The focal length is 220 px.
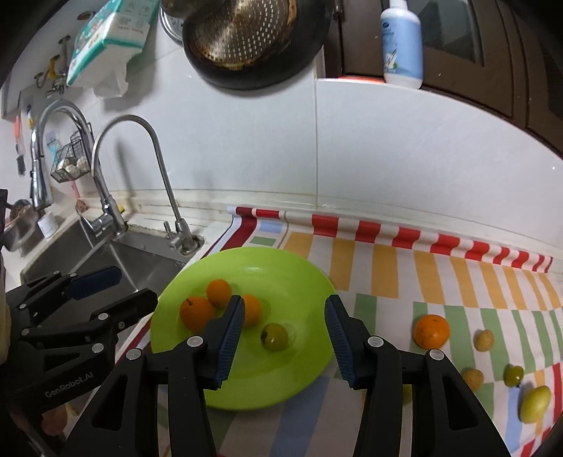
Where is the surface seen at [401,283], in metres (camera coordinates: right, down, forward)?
(0.160, 0.056, 0.263)

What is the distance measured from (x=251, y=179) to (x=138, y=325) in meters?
0.294

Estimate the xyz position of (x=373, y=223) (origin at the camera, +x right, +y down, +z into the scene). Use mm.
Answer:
(135, -28, 312)

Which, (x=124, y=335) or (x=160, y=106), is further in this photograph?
(x=160, y=106)

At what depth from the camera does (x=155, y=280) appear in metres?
0.324

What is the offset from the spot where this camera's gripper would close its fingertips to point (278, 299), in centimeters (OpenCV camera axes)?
(-0.9, 3.3, 12.5)

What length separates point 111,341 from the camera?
79 millimetres

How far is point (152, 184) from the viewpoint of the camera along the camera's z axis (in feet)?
1.474

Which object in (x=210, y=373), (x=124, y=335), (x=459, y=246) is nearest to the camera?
(x=210, y=373)

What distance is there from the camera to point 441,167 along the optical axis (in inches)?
9.57

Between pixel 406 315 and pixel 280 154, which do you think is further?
pixel 280 154

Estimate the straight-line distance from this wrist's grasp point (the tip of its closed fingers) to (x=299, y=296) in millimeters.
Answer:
126

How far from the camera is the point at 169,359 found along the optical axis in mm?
68

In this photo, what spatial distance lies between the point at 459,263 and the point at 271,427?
35.6 centimetres

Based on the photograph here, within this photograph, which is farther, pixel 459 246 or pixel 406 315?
pixel 459 246

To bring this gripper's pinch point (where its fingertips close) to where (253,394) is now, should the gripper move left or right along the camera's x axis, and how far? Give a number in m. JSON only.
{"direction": "left", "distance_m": 0.029}

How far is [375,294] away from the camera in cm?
25.4

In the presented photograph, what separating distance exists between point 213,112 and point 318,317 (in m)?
0.346

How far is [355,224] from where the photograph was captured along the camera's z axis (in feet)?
1.044

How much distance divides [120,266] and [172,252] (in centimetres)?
13.3

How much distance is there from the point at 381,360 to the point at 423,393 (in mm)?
22

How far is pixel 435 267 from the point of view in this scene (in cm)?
27.7

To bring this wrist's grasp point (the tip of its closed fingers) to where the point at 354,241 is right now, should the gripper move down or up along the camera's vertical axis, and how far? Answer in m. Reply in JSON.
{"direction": "up", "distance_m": 0.038}

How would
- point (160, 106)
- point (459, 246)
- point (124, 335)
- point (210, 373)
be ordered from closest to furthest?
point (210, 373) → point (124, 335) → point (459, 246) → point (160, 106)

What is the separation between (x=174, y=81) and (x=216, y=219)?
0.964ft

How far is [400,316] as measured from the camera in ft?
0.730

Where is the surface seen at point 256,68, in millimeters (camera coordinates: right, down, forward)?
(-37, -227, 214)
